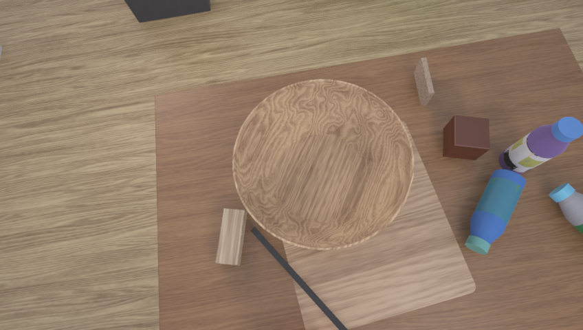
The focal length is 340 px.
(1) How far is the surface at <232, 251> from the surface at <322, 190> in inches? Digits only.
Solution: 6.7
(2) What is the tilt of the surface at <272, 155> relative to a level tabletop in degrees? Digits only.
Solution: 45
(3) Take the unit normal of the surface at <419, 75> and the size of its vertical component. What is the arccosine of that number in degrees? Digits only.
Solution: 90
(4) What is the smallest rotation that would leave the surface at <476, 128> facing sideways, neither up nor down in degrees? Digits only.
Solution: 90
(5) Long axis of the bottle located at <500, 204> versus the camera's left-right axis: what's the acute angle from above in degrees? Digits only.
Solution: 57
